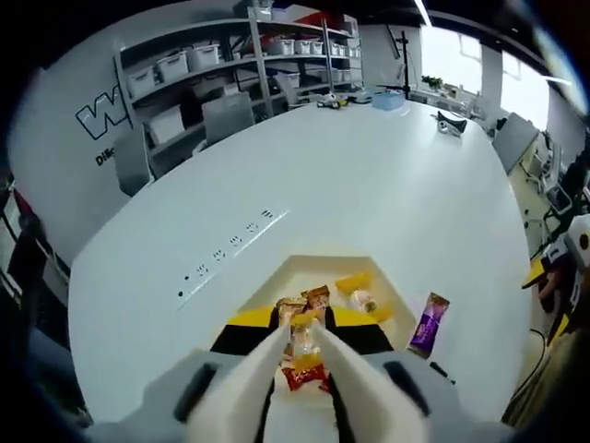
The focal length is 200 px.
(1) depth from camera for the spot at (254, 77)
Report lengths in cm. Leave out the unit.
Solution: 204.6
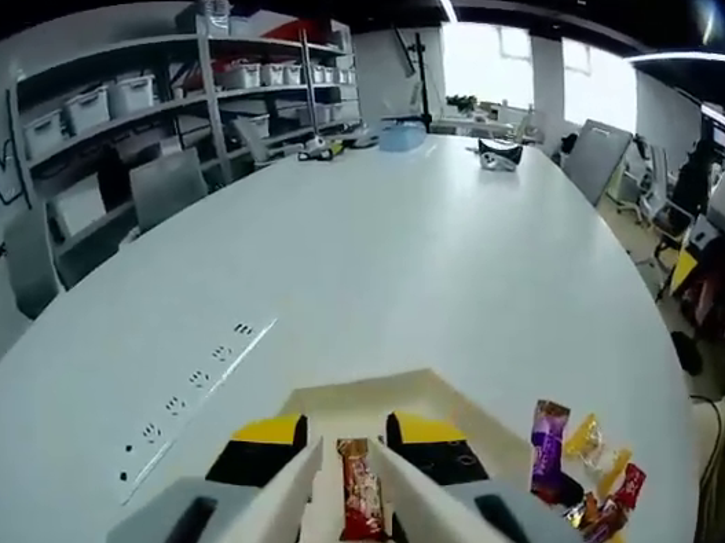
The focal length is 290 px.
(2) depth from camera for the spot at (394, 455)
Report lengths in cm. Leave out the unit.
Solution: 7.2
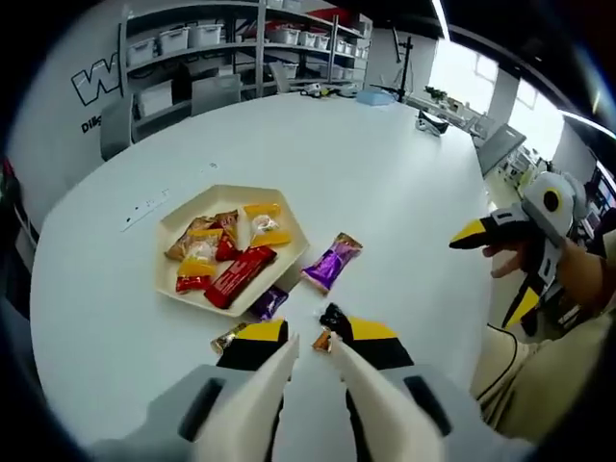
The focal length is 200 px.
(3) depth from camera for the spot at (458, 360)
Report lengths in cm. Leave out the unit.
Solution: 16.0
